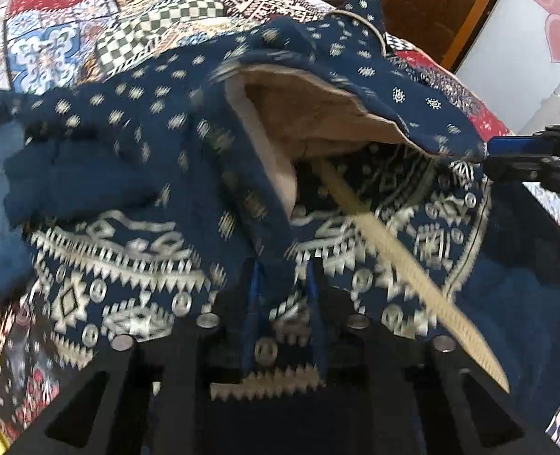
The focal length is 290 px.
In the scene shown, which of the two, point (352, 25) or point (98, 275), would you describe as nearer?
point (98, 275)

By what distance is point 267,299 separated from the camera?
5.64 inches

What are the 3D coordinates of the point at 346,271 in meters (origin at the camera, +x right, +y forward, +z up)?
(0.038, 0.159, -0.026)

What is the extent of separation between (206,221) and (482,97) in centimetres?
135.4

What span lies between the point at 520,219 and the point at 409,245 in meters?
0.146

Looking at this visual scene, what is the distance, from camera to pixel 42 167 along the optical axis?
0.501ft

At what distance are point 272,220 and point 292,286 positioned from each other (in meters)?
0.037

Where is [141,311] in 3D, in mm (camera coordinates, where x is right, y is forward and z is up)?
(-80, 145, -51)

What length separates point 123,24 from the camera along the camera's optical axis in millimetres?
270

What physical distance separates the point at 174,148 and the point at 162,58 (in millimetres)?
123

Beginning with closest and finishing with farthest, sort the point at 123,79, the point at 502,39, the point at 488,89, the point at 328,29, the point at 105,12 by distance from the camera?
the point at 123,79, the point at 328,29, the point at 105,12, the point at 502,39, the point at 488,89

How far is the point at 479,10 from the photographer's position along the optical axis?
655 mm

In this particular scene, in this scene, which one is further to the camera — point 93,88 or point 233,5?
point 233,5

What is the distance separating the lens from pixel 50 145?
0.519ft

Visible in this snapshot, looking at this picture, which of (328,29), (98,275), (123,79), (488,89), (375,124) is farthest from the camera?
(488,89)

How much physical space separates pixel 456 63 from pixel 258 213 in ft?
4.376

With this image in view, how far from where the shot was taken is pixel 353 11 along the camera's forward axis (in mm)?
238

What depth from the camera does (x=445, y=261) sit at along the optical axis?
0.522ft

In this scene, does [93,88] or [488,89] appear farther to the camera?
[488,89]

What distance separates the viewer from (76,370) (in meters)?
0.118

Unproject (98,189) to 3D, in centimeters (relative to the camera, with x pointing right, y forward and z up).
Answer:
(-12.4, 16.4, 2.3)

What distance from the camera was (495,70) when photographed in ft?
2.627

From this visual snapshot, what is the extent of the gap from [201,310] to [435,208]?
17.7 cm
